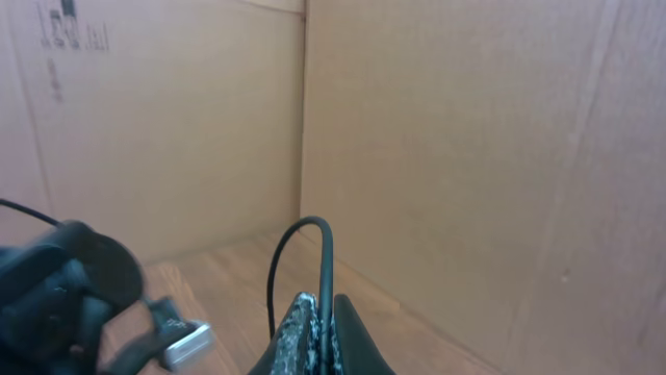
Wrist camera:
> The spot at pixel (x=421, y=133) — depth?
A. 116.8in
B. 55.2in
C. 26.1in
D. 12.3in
C. 26.1in
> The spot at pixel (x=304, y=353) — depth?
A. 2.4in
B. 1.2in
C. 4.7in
A. 2.4in
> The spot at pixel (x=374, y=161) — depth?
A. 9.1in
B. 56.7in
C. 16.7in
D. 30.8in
D. 30.8in
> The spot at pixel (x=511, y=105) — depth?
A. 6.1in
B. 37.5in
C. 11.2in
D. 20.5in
D. 20.5in
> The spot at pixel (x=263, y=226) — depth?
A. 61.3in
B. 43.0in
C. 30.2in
B. 43.0in
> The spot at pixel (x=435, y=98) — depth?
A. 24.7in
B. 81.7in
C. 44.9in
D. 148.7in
A. 24.7in
